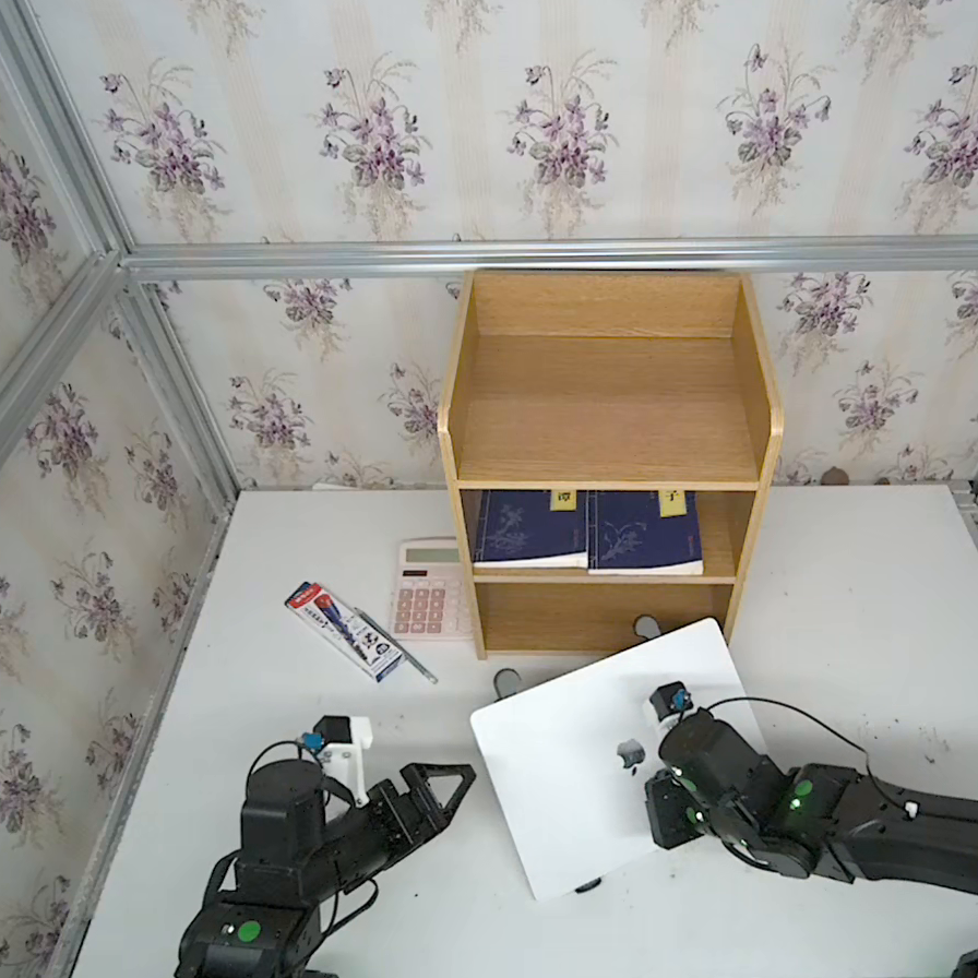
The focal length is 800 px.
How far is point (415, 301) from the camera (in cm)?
103.6
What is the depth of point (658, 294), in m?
0.903
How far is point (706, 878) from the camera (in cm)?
86.5
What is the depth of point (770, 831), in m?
0.625
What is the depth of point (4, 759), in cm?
79.4
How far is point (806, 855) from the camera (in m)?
0.607
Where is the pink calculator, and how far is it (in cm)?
(430, 603), 106.7 cm
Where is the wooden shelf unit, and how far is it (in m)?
(611, 438), 0.835 m
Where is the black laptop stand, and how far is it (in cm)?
(507, 682), 87.0 cm
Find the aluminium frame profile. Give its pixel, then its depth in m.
(120, 265), 0.941 m
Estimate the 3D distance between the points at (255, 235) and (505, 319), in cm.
33.2
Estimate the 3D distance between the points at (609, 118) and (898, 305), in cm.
45.3
